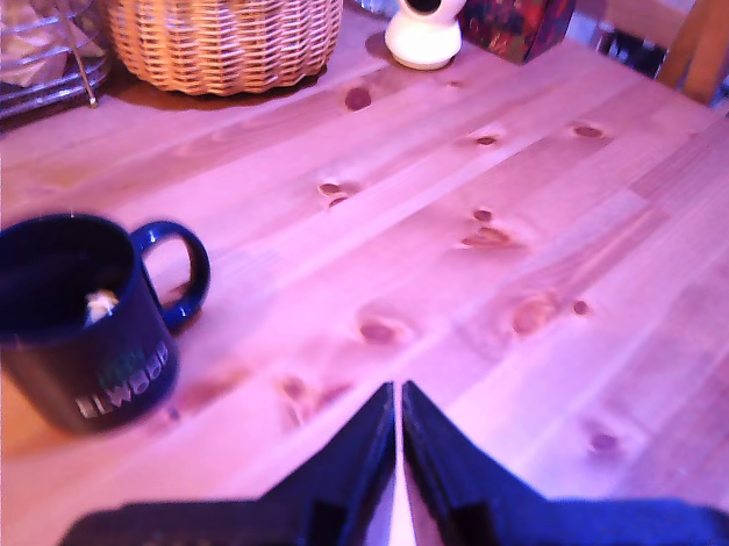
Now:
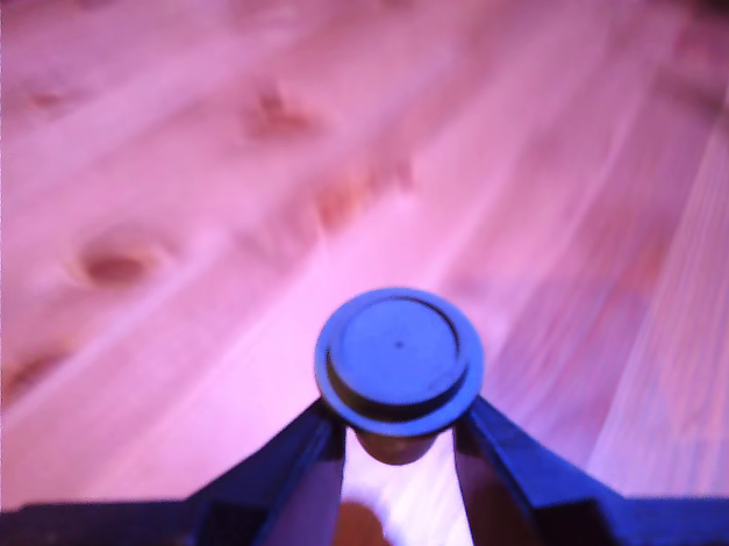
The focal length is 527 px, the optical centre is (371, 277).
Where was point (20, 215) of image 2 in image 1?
[317, 278]
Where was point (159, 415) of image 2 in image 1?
hidden
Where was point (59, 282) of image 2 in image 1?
[344, 334]
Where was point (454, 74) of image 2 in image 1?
[629, 213]
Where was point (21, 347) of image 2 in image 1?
[324, 375]
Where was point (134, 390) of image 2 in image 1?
hidden
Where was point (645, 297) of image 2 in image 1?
out of view
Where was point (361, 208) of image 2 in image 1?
[544, 319]
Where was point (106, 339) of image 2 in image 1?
[373, 381]
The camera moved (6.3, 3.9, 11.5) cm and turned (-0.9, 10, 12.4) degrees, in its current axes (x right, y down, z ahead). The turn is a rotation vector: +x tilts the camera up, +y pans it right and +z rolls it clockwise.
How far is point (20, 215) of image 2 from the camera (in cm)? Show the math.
Same point in image 1: (317, 278)
Lens distortion: small
Corrected for the turn = (317, 278) rotated by (0.9, -10, -12.4) degrees = (223, 292)
Shift in x = 223 - 20 = 203 px
Pixels from centre = 223 - 371 = -148 px
Depth = (focal length * move right - pixels from centre * move ahead) / shift = (527 * 6.3 - (-148) * 11.5) / 203 = (3320.1 - (-1702)) / 203 = 5022.1 / 203 = 24.7 cm
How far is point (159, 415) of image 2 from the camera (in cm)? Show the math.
Same point in image 1: hidden, so can't triangulate
Estimated depth ~ 19.2 cm
